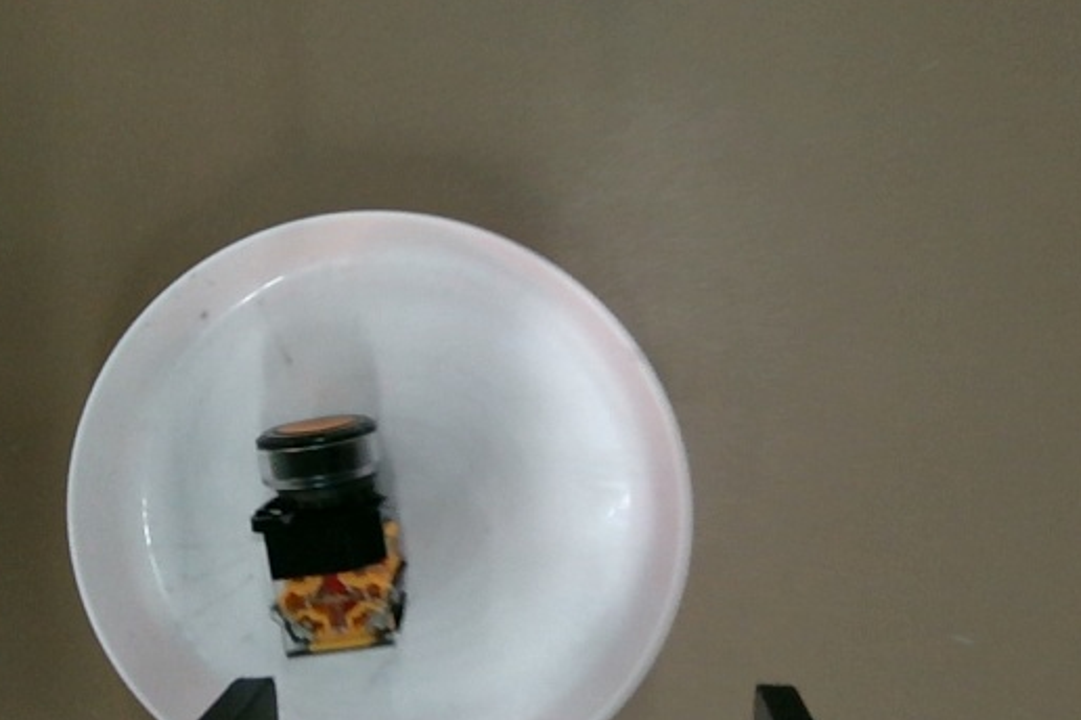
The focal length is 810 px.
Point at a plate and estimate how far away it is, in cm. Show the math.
Pixel: (531, 428)
Opposite edges: (112, 356), (653, 663)
Size in the image = sqrt((653 - 112)**2 + (663 - 356)**2) = 622 px
True size ~ 18.7 cm
Distance from the camera = focal length * true size / size in the image = 810 * 18.7 / 622 = 24.4 cm
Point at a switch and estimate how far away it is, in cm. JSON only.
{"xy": [329, 526], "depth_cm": 23.0}
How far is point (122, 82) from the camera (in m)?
0.24
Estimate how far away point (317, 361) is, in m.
0.25
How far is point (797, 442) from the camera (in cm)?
26.7
